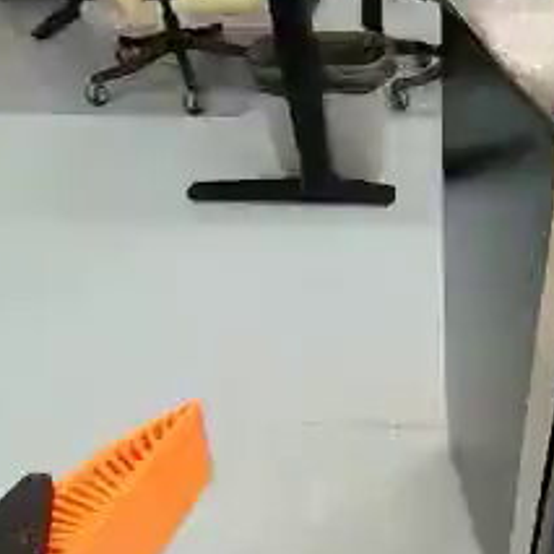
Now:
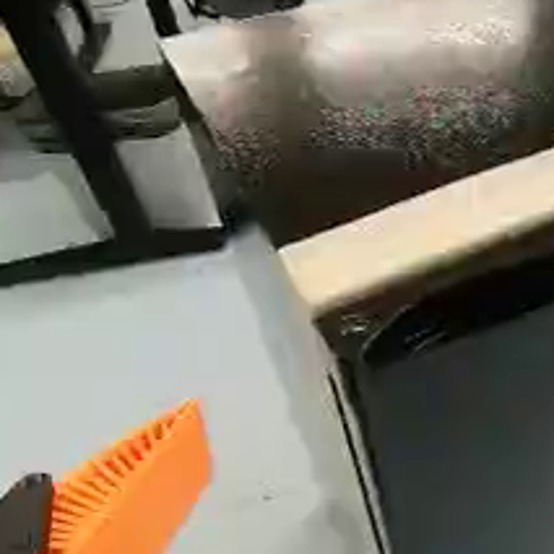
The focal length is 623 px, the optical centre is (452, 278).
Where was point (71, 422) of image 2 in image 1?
[243, 323]
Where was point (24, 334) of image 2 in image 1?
[215, 243]
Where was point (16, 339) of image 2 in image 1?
[209, 246]
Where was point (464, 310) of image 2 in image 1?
out of view
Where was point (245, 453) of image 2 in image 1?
[385, 383]
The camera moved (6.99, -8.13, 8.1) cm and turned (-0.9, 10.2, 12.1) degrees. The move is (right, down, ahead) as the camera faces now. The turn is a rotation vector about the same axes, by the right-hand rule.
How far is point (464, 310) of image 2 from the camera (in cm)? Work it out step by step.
In image 1: out of view, so can't triangulate
Depth ≈ 29.9 cm
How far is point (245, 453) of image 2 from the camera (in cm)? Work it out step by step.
In image 1: (385, 383)
Lens distortion: small
Corrected for the turn = (385, 383) rotated by (0.9, -10.2, -12.1) degrees = (294, 400)
Shift in y = 400 − 453 = -53 px
Pixels from centre = 400 − 278 = 122 px
Depth = (focal length × move down − pixels from centre × move ahead) ÷ shift = (623 × (-8.13) − 122 × 8.1) ÷ (-53) = (-5064.99 − 988.2) ÷ (-53) = -6053.19 ÷ (-53) = 114.2 cm
